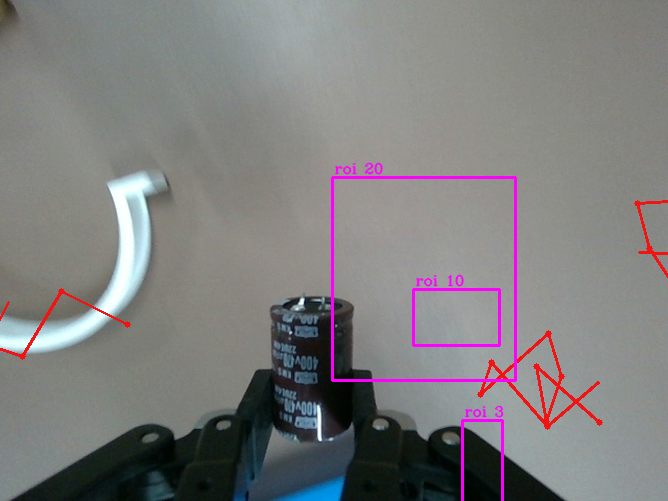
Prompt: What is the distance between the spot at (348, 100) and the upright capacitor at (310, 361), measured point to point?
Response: 18.4cm.

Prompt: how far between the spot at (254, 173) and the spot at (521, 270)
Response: 19.9cm.

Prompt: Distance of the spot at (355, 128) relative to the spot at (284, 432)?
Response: 19.2cm.

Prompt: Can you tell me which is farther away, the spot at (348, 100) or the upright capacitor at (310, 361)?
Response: The spot at (348, 100).

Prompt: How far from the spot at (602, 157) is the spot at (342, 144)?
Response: 17.6cm.

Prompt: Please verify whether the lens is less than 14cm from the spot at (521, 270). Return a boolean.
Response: False

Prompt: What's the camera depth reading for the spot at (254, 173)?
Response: 26.9cm.

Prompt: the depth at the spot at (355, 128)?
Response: 26.4cm.

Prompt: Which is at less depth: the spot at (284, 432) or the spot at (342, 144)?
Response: The spot at (284, 432).

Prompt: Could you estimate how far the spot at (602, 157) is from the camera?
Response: 27.1cm.

